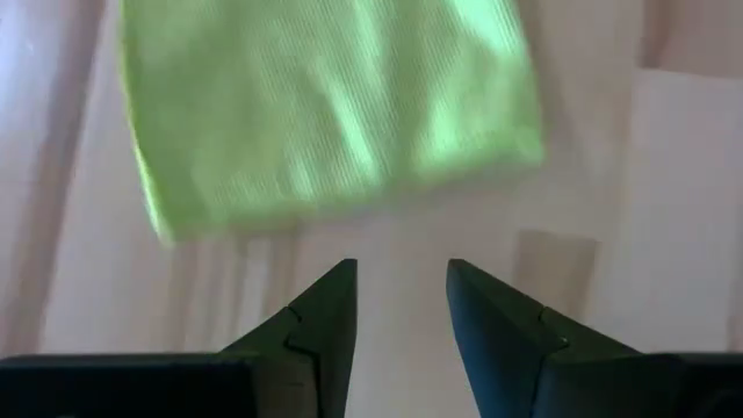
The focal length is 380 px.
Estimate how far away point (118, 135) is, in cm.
14.9
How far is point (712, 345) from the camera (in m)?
0.137
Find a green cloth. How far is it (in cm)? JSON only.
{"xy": [318, 105], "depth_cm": 14.7}
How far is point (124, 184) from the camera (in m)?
0.147
